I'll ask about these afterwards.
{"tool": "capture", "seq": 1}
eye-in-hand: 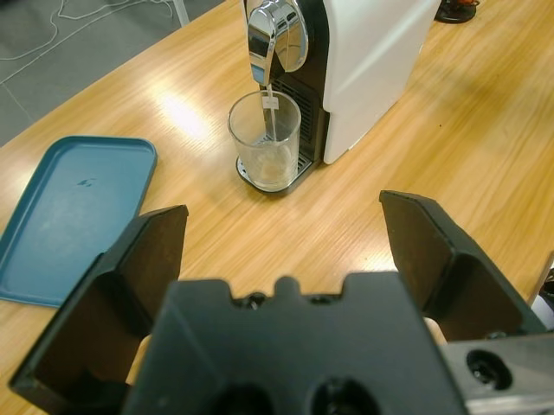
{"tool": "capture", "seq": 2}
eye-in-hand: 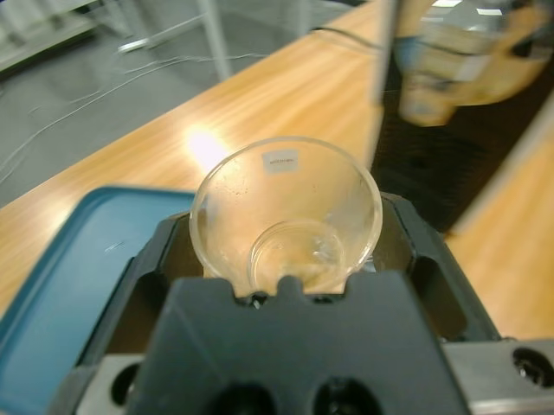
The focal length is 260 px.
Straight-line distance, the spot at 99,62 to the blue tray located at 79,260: 2.870 meters.
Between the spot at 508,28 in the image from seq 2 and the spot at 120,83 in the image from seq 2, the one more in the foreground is the spot at 508,28 in the image from seq 2.
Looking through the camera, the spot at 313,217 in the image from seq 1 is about 0.324 meters away.
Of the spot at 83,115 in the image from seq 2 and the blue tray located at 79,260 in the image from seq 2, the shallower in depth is the blue tray located at 79,260 in the image from seq 2.
